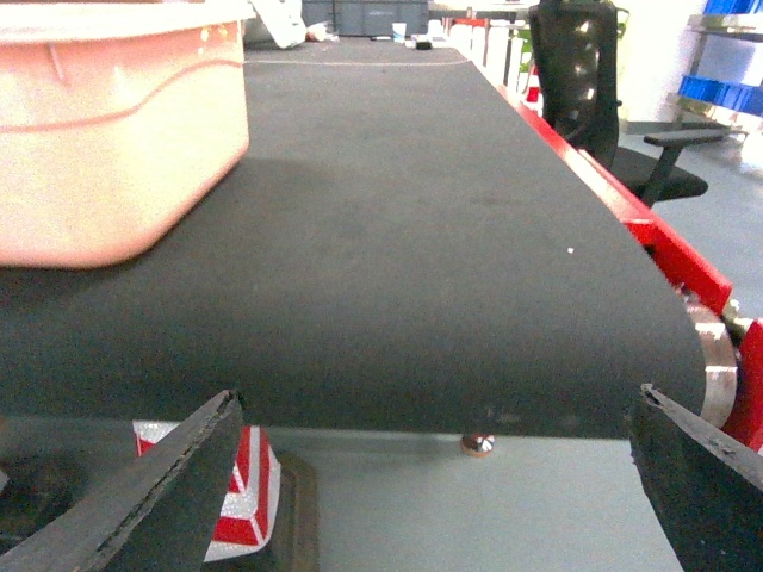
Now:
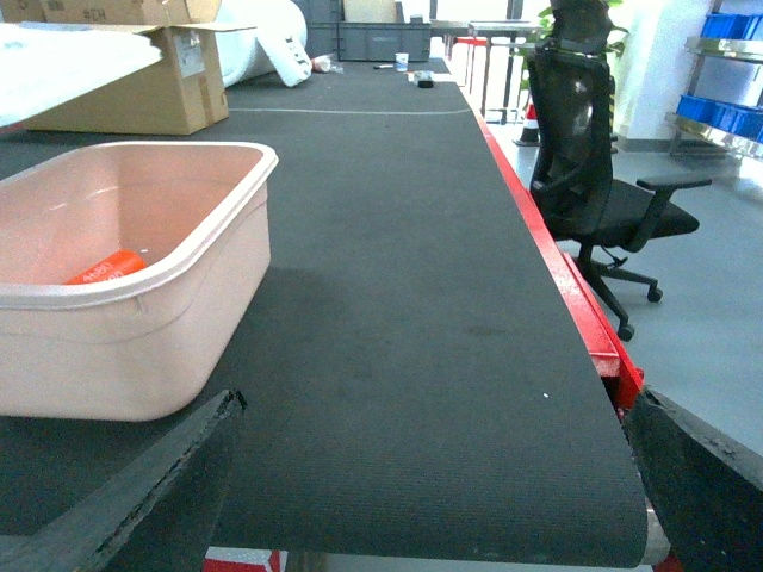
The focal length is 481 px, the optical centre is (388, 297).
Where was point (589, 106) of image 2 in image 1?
[596, 50]
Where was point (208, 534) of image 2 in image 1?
on the gripper
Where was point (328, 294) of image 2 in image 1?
[314, 177]
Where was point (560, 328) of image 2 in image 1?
[582, 201]
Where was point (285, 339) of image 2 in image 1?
[261, 208]
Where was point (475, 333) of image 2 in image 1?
[482, 204]
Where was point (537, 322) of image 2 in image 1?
[554, 197]
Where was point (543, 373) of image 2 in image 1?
[565, 234]
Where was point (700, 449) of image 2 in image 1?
on the gripper
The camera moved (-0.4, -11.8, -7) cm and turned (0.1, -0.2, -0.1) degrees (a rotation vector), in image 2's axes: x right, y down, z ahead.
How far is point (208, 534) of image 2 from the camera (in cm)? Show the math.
Same point in image 1: it moves with the camera, so can't triangulate
Depth ~ 9.0 cm
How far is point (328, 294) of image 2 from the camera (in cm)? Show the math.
Same point in image 1: (314, 177)
Lens distortion: small
Without the rotation = (314, 177) rotated by (-0.1, 0.2, 0.1) degrees = (316, 178)
Parallax in y = 178 - 294 = -116 px
Pixels from centre = 178 - 297 = -119 px
Depth = (focal length * move down - pixels from centre * move ahead) / parallax = (481 * (-11.8) - (-119) * (-7)) / (-116) = (-5675.8 - 833) / (-116) = -6508.8 / (-116) = 56.1 cm
